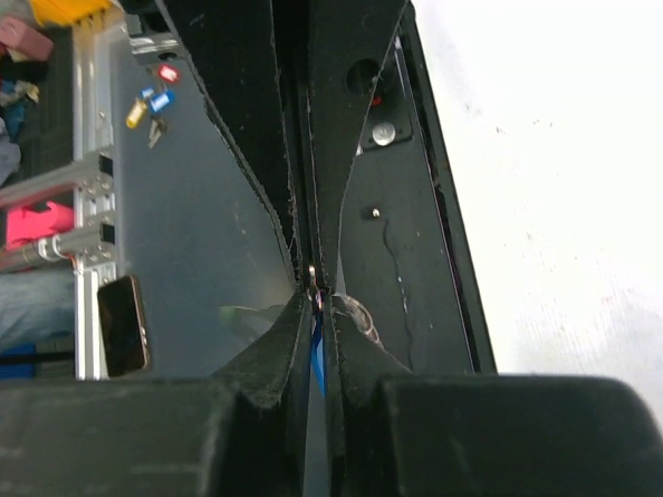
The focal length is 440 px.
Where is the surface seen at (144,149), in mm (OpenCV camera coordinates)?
(-310, -165, 721)

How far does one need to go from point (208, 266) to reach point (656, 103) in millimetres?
591

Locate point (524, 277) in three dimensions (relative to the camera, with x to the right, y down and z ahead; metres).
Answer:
(0.217, 0.033, 0.497)

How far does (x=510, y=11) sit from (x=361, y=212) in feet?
1.05

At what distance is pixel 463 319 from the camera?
50.7 centimetres

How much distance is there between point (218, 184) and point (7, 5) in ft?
7.87

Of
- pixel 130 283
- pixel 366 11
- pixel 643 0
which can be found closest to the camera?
pixel 366 11

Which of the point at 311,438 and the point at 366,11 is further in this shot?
the point at 311,438

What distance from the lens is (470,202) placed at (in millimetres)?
532

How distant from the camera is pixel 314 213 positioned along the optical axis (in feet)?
0.41

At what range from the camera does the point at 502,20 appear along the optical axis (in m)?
0.56

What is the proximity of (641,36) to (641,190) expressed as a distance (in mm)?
184

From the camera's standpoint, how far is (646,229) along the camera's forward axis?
1.529 ft

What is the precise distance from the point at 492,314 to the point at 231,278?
0.35m

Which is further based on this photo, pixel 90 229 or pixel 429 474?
pixel 90 229

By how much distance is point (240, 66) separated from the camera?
0.09 meters

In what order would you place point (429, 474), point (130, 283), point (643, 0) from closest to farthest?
1. point (429, 474)
2. point (643, 0)
3. point (130, 283)

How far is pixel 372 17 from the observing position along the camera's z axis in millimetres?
87

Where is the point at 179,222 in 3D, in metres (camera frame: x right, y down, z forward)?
(-0.233, -0.040, 0.669)

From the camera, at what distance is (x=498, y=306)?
501 mm

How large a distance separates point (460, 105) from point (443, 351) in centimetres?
30.6

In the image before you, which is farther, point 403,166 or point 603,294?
point 403,166

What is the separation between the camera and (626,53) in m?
0.50
